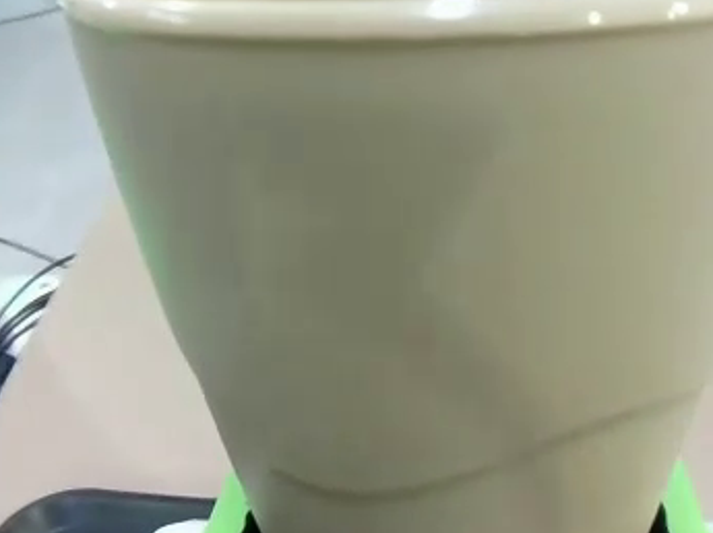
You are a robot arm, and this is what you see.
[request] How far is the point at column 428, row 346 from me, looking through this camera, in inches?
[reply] It's about 2.5 inches away.
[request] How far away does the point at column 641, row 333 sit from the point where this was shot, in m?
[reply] Around 0.066 metres.
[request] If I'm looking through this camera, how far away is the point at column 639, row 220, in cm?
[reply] Estimated at 5.7 centimetres.
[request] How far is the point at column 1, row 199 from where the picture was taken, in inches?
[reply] 87.5 inches or so.
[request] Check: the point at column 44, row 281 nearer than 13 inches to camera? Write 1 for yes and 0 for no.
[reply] 0
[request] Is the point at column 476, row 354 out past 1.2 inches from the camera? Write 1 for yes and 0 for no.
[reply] 1
